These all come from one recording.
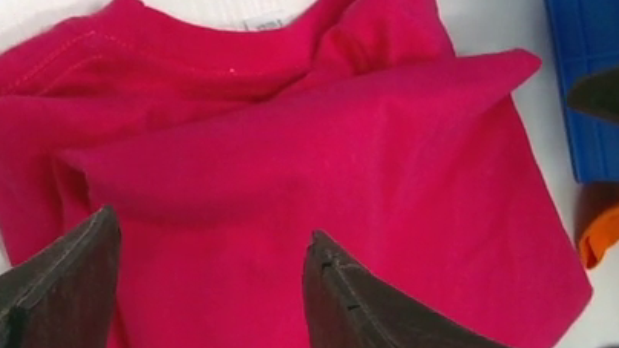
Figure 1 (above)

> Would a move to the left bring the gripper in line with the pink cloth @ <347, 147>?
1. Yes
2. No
2
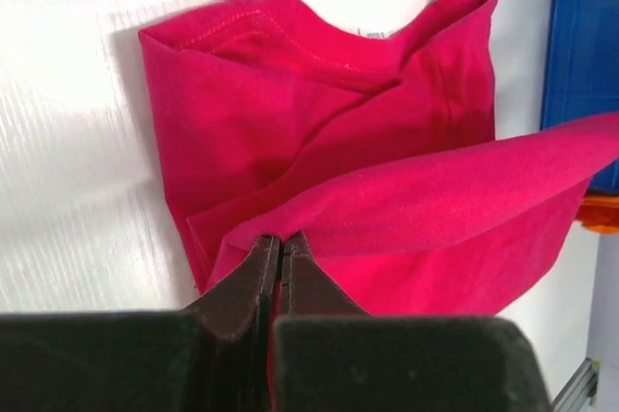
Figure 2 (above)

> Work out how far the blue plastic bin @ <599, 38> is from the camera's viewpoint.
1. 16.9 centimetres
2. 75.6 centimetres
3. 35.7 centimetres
3
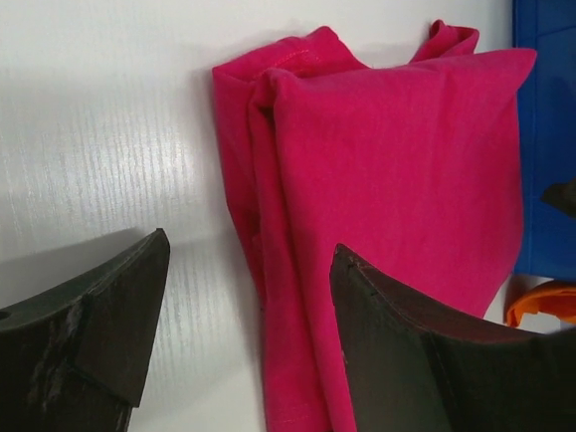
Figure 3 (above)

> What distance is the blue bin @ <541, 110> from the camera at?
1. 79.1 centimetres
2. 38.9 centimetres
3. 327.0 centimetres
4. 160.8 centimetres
2
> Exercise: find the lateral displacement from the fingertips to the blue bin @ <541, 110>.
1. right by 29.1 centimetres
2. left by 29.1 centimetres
1
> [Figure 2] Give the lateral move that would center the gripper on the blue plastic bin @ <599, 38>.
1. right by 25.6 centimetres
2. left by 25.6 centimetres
1
